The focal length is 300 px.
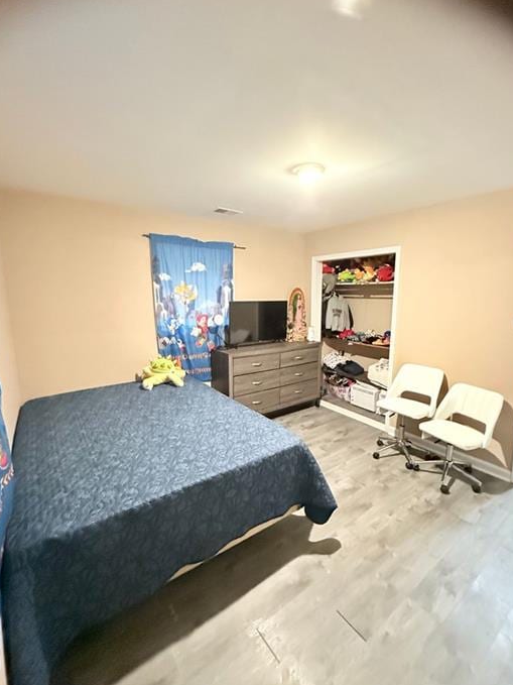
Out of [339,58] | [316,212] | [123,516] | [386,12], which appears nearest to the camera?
[386,12]

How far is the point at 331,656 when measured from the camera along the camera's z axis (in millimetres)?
1246

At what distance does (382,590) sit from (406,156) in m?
2.43

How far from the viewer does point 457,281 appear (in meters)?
2.64

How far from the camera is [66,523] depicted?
1187 millimetres

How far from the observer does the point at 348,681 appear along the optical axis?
1.16m

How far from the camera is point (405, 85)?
1133 millimetres

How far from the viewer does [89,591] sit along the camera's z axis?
1.17m

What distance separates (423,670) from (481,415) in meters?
1.84

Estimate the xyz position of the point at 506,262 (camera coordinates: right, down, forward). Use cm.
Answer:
(202, -64, 233)

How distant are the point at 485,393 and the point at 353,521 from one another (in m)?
1.55

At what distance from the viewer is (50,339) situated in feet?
8.95

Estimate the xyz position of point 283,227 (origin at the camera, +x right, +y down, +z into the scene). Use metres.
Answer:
(0.37, -1.50, 3.89)

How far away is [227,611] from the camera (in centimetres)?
145

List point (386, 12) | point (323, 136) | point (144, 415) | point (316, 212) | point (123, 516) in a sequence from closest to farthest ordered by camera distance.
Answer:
point (386, 12)
point (123, 516)
point (323, 136)
point (144, 415)
point (316, 212)

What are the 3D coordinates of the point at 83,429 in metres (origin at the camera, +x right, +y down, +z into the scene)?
(-1.16, 0.59, 2.05)

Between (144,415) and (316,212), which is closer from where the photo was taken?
(144,415)

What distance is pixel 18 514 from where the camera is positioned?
4.08 feet

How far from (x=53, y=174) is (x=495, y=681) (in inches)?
142

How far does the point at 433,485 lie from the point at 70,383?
3320 mm

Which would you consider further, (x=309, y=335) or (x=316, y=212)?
(x=309, y=335)

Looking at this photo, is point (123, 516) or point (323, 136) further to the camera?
point (323, 136)

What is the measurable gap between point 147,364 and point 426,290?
2.95 metres
